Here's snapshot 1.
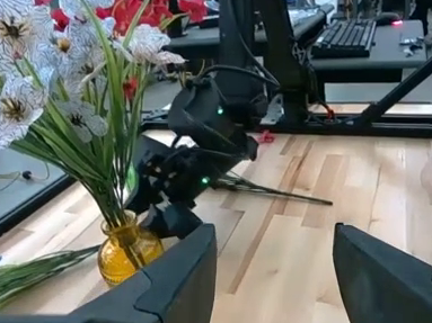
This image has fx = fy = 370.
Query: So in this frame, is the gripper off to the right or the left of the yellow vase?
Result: Right.
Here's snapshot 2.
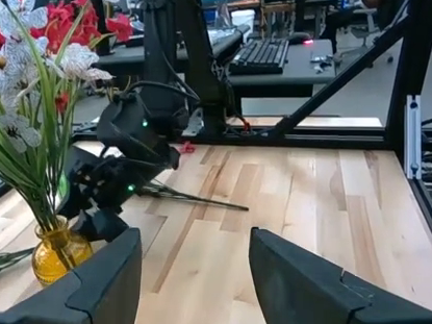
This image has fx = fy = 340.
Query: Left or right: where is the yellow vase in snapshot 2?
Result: Left.
